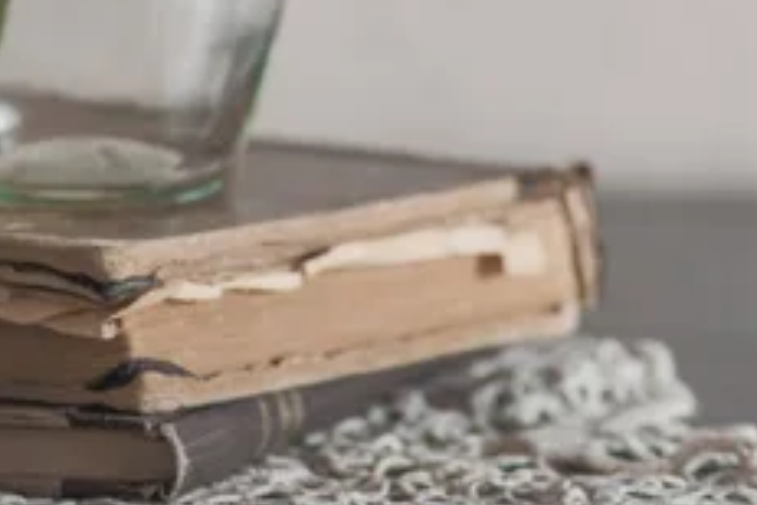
**How far back from the lens is the glass jar base at pixel (83,175)?**
857 mm

**What's the camera's distance to the book spine at pixel (280,421)?**
837 mm

**Depth reading at point (440,290)?**
888 mm

**If I'm looking through this camera, how far away is point (208,116)?**
863 mm

**Point (496,401) — depth?**
883 mm

**What distance separates point (191,40) from the camera?**
860 mm

**Quick check: how far is the glass jar base at pixel (83,175) from point (208,116)?**
29 mm

